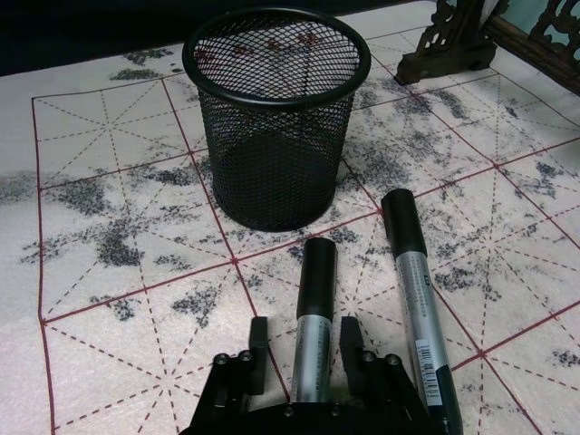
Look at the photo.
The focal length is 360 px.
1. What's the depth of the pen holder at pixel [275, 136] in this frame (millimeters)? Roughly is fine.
162
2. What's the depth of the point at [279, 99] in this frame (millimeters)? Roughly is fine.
144
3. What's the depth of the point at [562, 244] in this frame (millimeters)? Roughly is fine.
221
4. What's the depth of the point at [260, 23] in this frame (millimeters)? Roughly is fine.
196
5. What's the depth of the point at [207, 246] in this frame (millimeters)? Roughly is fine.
212
